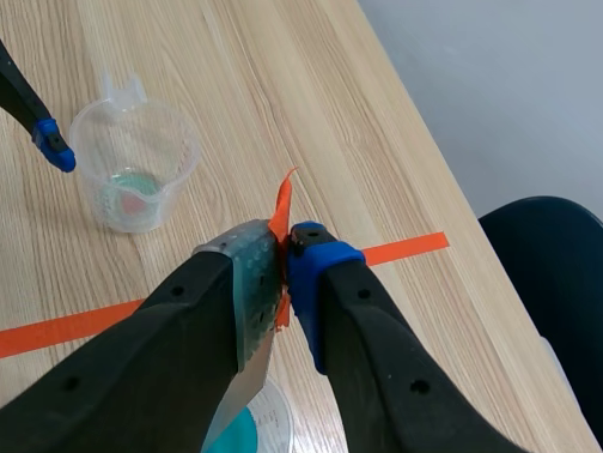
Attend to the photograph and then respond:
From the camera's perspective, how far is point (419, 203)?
0.557 m

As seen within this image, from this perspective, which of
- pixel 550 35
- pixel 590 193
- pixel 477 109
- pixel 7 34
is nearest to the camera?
pixel 7 34

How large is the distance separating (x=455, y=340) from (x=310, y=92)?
0.338 metres

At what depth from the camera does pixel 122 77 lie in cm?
49.8

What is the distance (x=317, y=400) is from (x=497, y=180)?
0.958m

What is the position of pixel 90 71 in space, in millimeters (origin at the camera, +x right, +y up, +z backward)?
(-215, 158, -489)

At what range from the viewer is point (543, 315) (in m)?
0.555

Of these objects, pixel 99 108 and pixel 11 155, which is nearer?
pixel 99 108

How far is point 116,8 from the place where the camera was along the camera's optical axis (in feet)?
1.769

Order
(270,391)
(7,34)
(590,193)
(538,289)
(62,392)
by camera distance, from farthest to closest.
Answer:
(590,193)
(538,289)
(7,34)
(270,391)
(62,392)

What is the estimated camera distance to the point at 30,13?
49.7 cm

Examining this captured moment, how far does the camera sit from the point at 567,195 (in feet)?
3.787

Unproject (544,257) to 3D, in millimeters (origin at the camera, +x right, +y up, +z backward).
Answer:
(300, -38, -557)

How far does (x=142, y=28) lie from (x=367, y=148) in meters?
0.292

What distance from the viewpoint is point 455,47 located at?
931mm

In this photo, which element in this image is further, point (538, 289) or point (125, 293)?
point (538, 289)

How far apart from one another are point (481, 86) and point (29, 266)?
91.4 centimetres

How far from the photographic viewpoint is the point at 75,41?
1.640 feet

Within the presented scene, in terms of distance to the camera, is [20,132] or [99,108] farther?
[20,132]

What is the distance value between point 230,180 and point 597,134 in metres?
0.900

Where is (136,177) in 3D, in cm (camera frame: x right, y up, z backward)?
(-15.3, 4.5, -44.8)

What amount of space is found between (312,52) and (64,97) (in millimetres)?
308

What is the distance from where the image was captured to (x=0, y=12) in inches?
19.13
